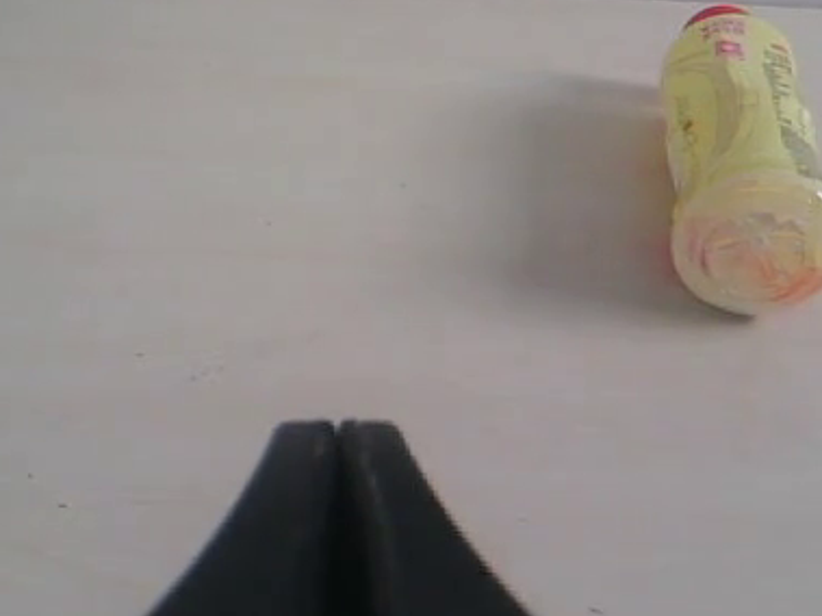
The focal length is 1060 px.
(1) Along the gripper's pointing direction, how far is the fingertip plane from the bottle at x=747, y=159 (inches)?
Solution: About 10.7 inches
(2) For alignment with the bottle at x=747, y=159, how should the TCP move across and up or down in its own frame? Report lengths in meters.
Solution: 0.148 meters to the right, then 0.046 meters down
